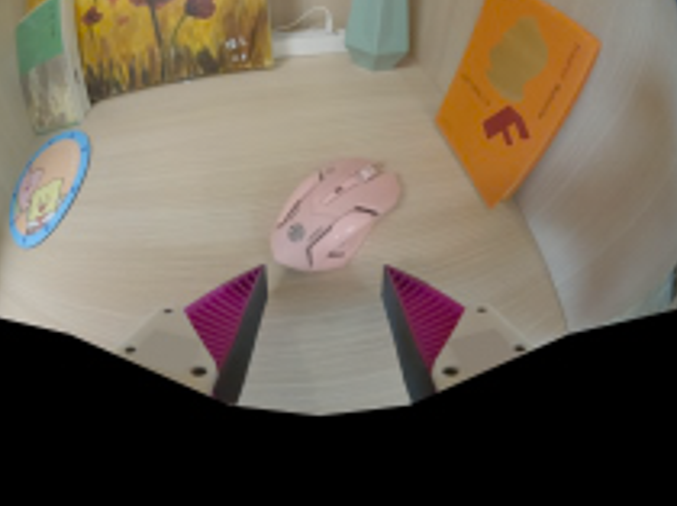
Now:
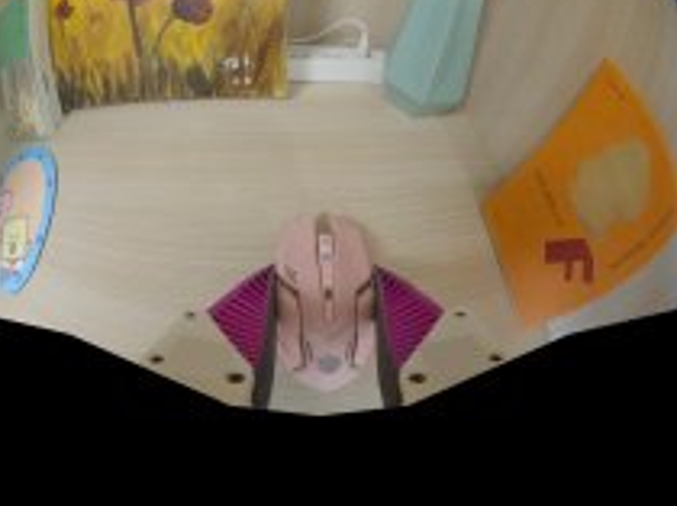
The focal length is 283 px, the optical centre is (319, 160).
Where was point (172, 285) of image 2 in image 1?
[194, 188]
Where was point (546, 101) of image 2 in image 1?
[469, 32]
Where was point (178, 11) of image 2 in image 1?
[190, 10]
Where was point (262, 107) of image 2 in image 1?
[257, 77]
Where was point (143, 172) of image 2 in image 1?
[169, 125]
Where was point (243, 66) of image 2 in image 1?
[240, 45]
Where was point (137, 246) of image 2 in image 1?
[166, 170]
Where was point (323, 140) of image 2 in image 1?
[304, 89]
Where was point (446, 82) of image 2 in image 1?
[390, 36]
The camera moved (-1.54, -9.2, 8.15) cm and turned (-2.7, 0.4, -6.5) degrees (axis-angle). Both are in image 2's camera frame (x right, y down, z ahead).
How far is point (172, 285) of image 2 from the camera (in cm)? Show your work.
Same point in image 1: (194, 188)
Lens distortion: too large to triangulate
Depth by eye ≈ 17.5 cm
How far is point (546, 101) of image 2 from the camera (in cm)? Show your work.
Same point in image 1: (469, 32)
Lens distortion: too large to triangulate
Depth by eye ≈ 19.4 cm
